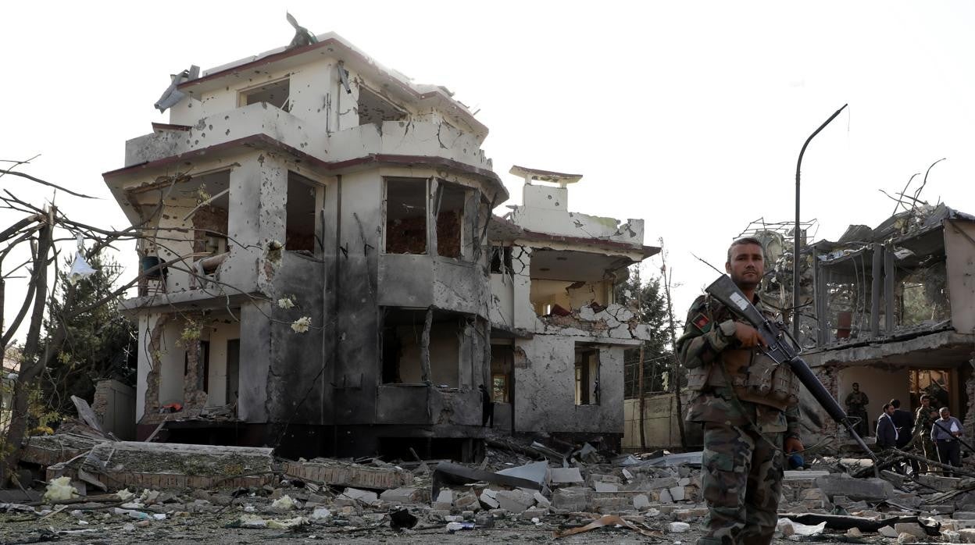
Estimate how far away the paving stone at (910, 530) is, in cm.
740.6
